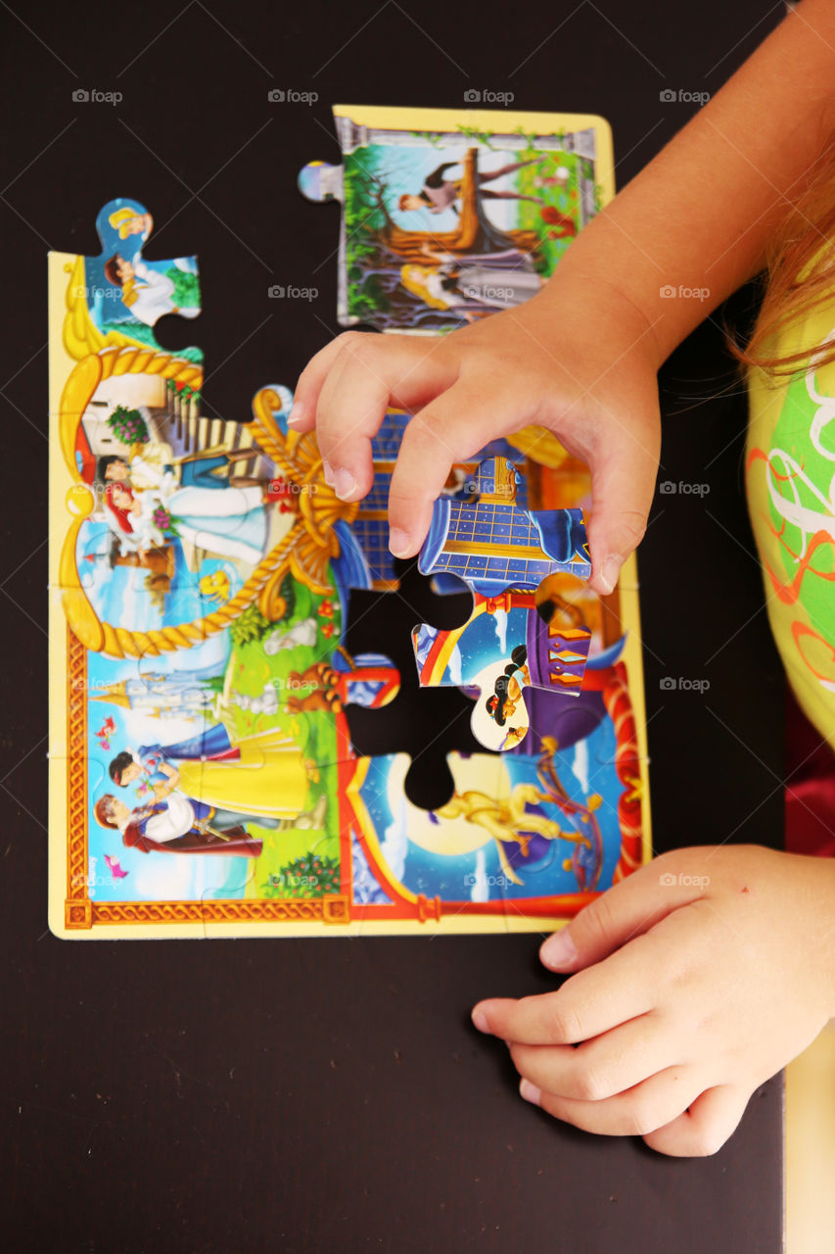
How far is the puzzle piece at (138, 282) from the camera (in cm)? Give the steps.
Opposite edges: (140, 203), (140, 343)
Real size ≈ 3.1 cm
Size in the image = 343 - 203 = 140 px
Focal length ≈ 2450 px
Depth = focal length * real size / size in the image = 2450 * 3.1 / 140 = 54.2 cm
